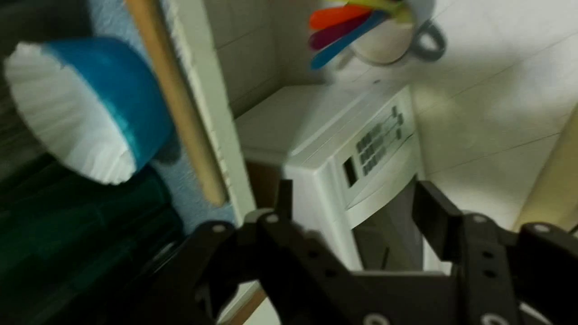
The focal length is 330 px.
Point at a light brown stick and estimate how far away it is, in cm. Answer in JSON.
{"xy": [149, 26], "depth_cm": 21.6}
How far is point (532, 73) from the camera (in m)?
0.41
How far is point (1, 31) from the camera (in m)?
0.27
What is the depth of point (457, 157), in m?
0.55
